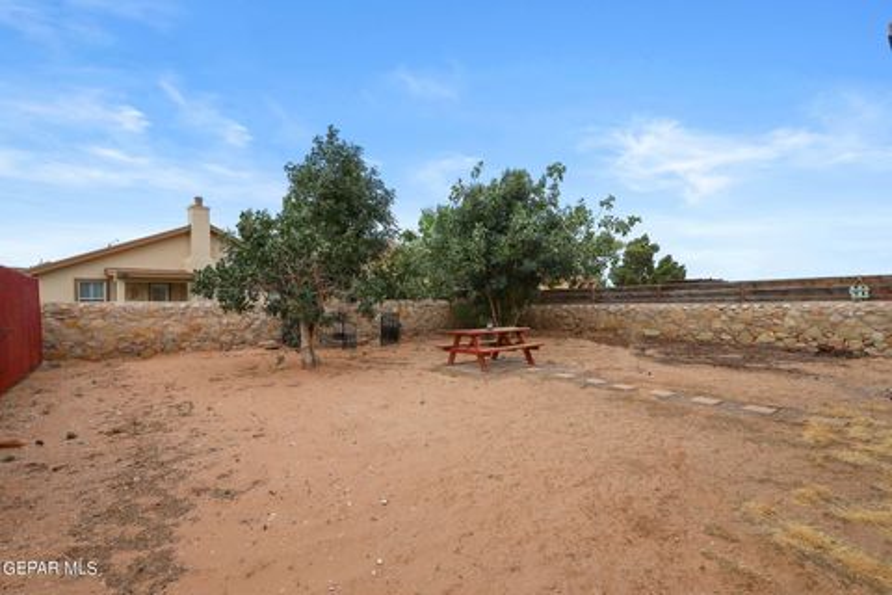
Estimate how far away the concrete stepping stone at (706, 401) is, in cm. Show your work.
Opposite edges: (691, 398), (720, 403)
Real span ≈ 36.8 cm
Apparent span = √((720 - 691)² + (403 - 398)²) = 29 px
Focal length ≈ 510 px
Depth = focal length × real span / apparent span = 510 × 36.8 / 29 = 647.2 cm
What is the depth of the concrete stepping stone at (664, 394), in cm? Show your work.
Opposite edges: (649, 393), (676, 394)
Real span ≈ 35.4 cm
Apparent span = √((676 - 649)² + (394 - 393)²) = 27 px
Depth = focal length × real span / apparent span = 510 × 35.4 / 27 = 668.7 cm
